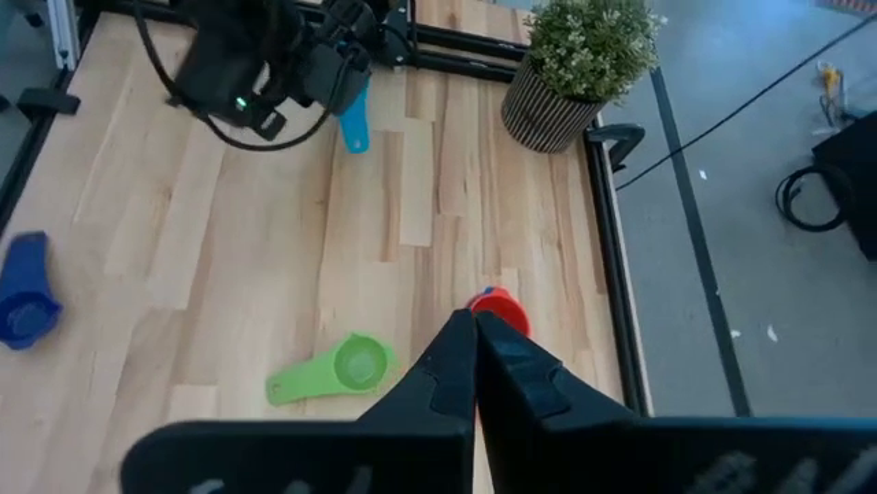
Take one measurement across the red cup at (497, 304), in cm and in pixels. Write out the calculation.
Actual size ≈ 6.4 cm
Opposite edges: (477, 295), (528, 318)
Size in the image = √((528 - 477)² + (318 - 295)²) = 56 px
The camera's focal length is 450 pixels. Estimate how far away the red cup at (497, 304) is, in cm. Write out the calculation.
Distance = focal length × actual size / size in the image = 450 × 6.4 / 56 = 51.4 cm
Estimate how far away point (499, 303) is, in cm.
50.7
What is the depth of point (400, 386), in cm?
6.7
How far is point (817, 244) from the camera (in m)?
2.065
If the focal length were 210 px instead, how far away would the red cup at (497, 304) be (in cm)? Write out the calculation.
Distance = focal length × actual size / size in the image = 210 × 6.4 / 56 = 24.0 cm
